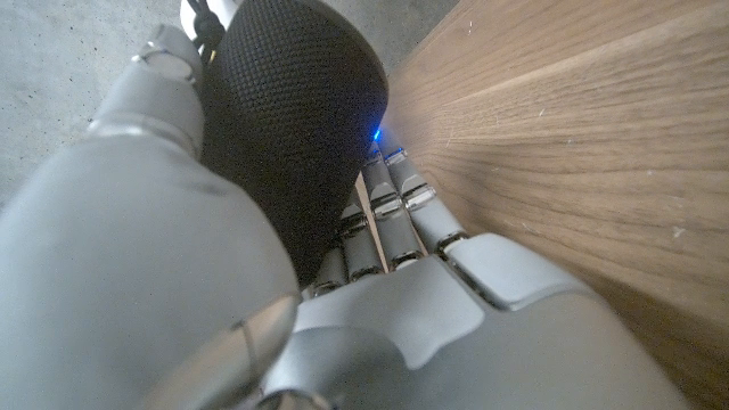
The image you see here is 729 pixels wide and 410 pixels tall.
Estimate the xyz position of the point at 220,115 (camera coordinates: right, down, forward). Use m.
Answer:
(-0.042, -0.026, 0.077)

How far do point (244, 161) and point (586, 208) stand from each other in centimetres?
15.8

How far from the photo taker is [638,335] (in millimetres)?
103

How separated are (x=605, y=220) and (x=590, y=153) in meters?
0.033

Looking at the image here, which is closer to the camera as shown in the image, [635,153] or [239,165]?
[239,165]

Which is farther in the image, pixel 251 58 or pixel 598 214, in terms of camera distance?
pixel 598 214

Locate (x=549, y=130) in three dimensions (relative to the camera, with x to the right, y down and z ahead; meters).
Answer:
(0.116, -0.045, 0.155)

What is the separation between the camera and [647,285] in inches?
4.03

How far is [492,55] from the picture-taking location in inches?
8.61

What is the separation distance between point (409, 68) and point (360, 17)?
428mm

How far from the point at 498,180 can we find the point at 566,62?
7.5 cm

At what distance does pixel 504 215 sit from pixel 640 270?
8.0 cm

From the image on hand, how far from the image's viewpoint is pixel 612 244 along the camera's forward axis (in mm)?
115

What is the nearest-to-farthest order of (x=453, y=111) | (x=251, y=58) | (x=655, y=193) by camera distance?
(x=251, y=58), (x=655, y=193), (x=453, y=111)

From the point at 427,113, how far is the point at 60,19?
0.856m

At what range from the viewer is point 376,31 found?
0.755m

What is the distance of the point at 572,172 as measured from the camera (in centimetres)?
13.8

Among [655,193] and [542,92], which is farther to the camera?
[542,92]

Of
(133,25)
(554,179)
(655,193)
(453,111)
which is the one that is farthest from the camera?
(133,25)

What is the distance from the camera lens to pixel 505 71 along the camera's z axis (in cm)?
20.1

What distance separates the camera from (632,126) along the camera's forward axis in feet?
0.375

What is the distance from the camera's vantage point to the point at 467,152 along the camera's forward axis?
0.773 feet

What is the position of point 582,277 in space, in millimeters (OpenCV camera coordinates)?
(110, 30, 125)
